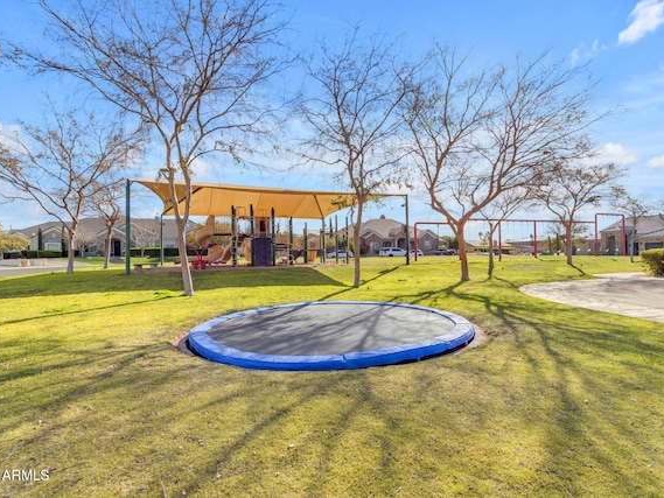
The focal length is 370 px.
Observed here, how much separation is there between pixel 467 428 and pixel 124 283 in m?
10.8

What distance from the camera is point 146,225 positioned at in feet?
158

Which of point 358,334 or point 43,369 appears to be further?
point 358,334

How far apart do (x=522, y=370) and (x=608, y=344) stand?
163 centimetres

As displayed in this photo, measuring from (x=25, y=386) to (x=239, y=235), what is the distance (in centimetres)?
1356

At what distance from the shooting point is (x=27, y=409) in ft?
8.45

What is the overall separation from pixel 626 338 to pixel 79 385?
5.73 metres

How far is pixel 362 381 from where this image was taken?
3060 mm

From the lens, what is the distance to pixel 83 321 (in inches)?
224

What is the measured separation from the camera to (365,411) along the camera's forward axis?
249cm

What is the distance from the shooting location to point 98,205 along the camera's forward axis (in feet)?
57.2

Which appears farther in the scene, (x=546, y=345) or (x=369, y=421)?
(x=546, y=345)

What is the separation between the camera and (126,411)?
8.39ft

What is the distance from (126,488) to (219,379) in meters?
1.45

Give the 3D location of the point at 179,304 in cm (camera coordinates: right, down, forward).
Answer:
(-297, 109, 720)

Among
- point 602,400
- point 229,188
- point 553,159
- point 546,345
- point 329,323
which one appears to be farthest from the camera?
point 229,188

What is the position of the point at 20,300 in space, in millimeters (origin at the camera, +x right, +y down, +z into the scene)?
(-6735, 1113, 8073)

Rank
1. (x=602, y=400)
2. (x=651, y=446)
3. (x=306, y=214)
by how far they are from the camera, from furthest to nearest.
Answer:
1. (x=306, y=214)
2. (x=602, y=400)
3. (x=651, y=446)

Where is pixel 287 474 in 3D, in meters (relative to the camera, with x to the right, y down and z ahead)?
(-0.22, 1.11, 1.82)

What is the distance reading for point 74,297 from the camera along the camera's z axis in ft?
27.3

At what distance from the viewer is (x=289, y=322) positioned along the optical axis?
214 inches

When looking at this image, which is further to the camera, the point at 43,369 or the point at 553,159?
the point at 553,159

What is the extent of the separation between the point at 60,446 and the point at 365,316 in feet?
13.6
